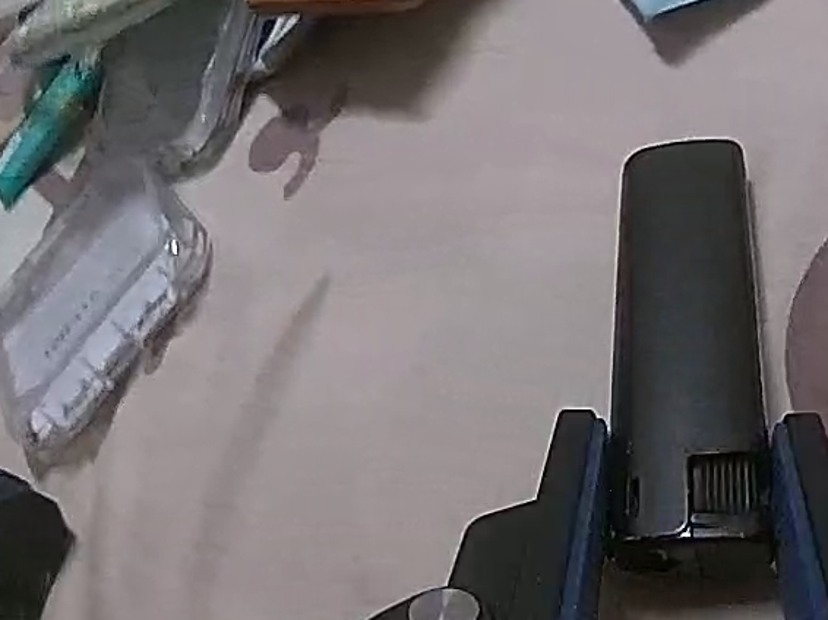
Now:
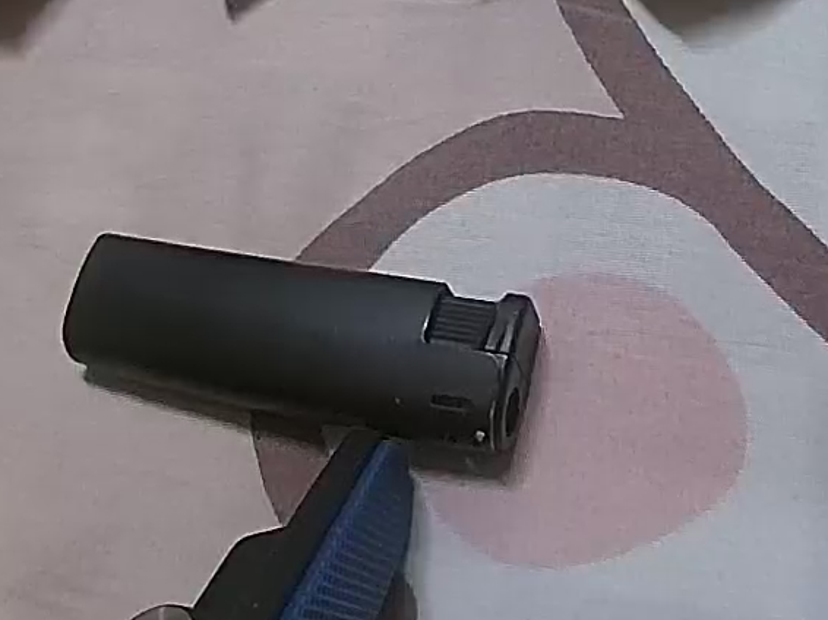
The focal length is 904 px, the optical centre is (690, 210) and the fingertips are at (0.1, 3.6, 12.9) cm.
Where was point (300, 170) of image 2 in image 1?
[800, 178]
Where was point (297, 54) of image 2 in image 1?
[759, 85]
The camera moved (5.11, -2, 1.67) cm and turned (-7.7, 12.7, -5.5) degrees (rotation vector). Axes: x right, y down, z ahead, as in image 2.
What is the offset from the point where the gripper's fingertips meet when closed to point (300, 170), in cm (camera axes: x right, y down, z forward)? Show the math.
Match in image 1: (800, 178)
Lens distortion: too large to triangulate
Estimated depth ≈ 14.2 cm
Right of the camera ≈ -6.6 cm
Down from the camera ≈ -0.7 cm
From the fingertips = (right, down, depth) − fingertips = (-6.6, -0.7, 14.2) − (0.1, 3.6, 12.9) = (-6.7, -4.3, 1.3) cm
Between the fingers? no
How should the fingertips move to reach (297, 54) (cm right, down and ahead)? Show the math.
Match in image 1: (759, 85)
Lens distortion: too large to triangulate
Estimated depth ≈ 15.5 cm
Right of the camera ≈ -7.3 cm
Down from the camera ≈ -2.9 cm
From the fingertips = (right, down, depth) − fingertips = (-7.3, -2.9, 15.5) − (0.1, 3.6, 12.9) = (-7.4, -6.5, 2.6) cm
Between the fingers? no
